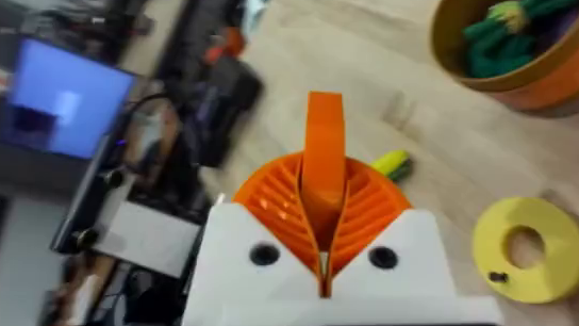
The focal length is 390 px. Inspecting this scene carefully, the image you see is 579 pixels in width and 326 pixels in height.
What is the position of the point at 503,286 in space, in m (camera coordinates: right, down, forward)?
(0.184, 0.106, 0.327)

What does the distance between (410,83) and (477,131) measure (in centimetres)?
13.1

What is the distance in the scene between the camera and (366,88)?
580mm

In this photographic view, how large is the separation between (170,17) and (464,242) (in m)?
2.309

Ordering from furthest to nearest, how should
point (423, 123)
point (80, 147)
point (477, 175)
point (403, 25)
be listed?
point (80, 147), point (403, 25), point (423, 123), point (477, 175)

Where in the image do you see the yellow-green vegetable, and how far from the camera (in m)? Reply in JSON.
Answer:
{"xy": [390, 164], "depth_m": 0.461}

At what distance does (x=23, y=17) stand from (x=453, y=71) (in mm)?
3919

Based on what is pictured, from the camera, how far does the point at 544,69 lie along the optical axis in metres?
0.280

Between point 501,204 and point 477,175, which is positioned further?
point 477,175

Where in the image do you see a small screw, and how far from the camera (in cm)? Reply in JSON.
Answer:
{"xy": [496, 277], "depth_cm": 33.0}

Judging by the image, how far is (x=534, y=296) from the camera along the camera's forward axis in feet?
1.000

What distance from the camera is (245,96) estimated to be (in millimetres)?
835

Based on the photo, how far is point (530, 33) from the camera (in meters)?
0.340

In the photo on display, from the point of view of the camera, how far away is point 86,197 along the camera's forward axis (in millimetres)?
393

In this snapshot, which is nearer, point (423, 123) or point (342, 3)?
point (423, 123)

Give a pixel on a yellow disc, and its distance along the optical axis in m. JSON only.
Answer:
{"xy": [529, 246], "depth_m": 0.331}

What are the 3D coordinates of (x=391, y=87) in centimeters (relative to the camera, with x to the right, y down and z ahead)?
(14.4, -10.6, 54.1)

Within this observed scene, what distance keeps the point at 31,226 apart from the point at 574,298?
399.6 centimetres

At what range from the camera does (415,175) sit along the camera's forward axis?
45.8 centimetres

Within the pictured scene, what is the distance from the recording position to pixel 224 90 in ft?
2.767
